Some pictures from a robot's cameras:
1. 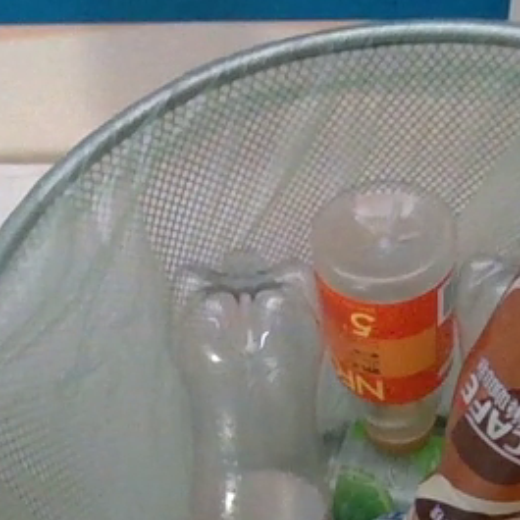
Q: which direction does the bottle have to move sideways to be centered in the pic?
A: left
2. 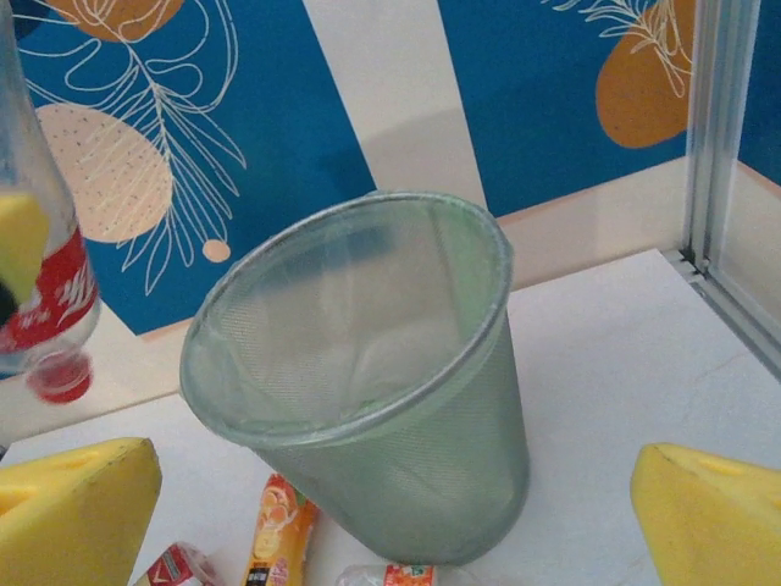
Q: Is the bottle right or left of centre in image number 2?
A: left
